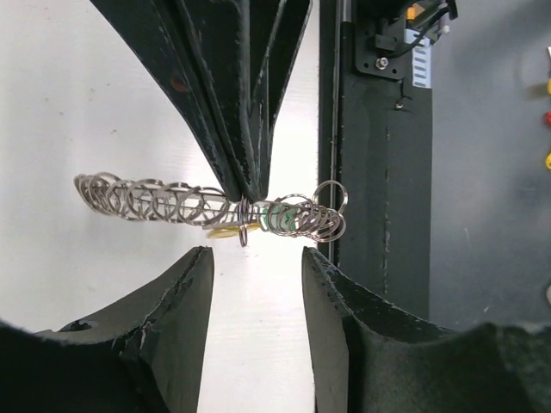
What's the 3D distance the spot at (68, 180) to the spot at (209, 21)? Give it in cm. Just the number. 29.4
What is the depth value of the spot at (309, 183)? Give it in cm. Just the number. 41.5
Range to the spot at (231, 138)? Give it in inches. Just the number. 4.8
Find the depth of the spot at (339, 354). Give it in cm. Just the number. 7.9
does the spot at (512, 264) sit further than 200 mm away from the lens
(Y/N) Y
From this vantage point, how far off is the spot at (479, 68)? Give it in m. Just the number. 0.513
